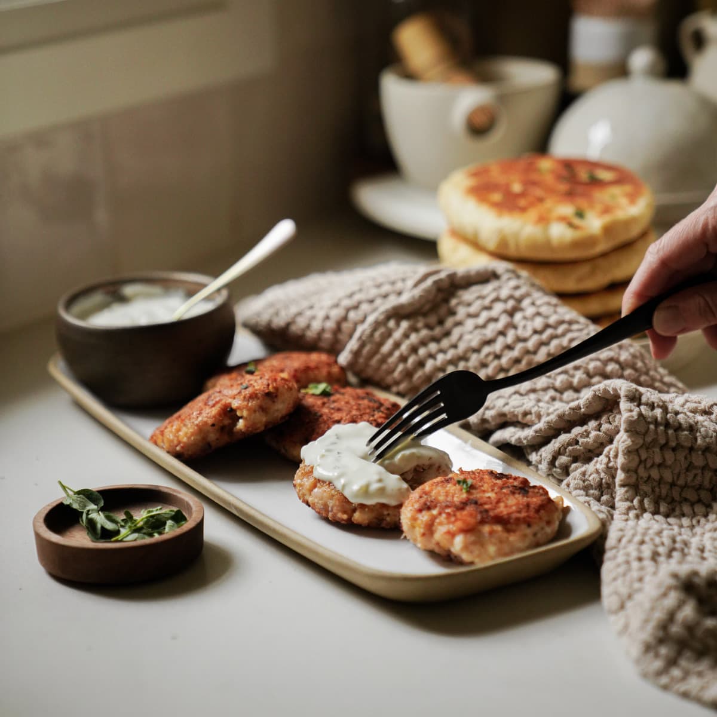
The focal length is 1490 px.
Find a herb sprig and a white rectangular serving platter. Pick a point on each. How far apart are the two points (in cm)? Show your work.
Herb sprig: at (118, 524), depth ≈ 72.4 cm
White rectangular serving platter: at (336, 544), depth ≈ 72.6 cm
Gap across the image ≈ 10.6 cm
Depth gap = 72.6 - 72.4 = 0.2 cm
Distance = sqrt(gap across the image^2 + depth gap^2) = sqrt(10.6^2 + 0.2^2) = 10.6 cm
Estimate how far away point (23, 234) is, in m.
1.052
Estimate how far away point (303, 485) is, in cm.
75.7
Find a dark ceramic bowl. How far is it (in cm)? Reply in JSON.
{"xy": [146, 347], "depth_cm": 85.6}
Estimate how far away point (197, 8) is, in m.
1.128
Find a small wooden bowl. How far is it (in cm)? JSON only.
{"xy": [118, 557], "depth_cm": 70.1}
